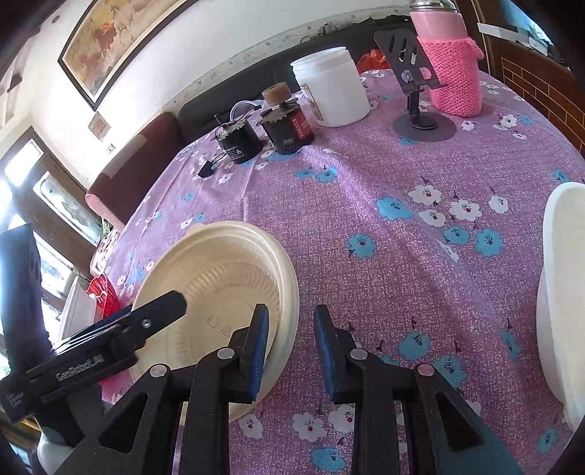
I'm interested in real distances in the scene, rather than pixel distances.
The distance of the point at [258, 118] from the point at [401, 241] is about 10.9 inches.
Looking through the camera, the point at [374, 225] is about 6.4 inches away.
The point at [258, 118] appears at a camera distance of 11.5 inches.
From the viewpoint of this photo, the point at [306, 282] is 6.5 inches away.
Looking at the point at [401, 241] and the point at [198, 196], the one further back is the point at [198, 196].
